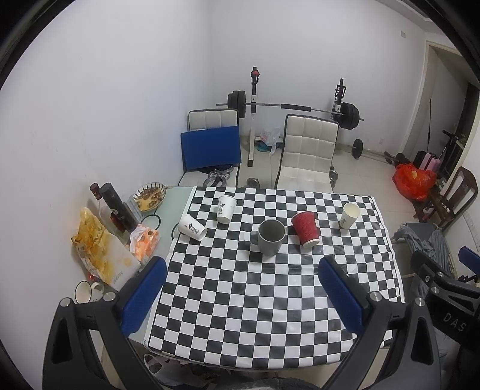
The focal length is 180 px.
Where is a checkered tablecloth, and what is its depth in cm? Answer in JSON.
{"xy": [270, 300], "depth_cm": 50.0}
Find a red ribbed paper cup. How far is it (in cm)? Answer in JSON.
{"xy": [304, 229], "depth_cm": 59.4}
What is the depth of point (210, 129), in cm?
128.7
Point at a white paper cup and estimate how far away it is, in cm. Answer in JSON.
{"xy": [349, 215], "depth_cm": 59.9}
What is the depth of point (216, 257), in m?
0.61
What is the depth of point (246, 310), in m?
0.48
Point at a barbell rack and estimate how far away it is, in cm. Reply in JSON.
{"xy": [295, 108], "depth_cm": 178.0}
